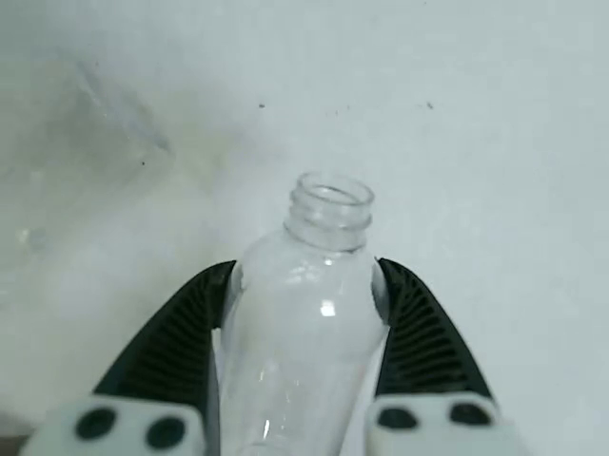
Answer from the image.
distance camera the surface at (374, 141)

About 18.2 cm.

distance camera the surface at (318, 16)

About 16.4 cm.

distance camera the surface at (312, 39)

About 16.6 cm.

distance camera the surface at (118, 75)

About 16.2 cm.

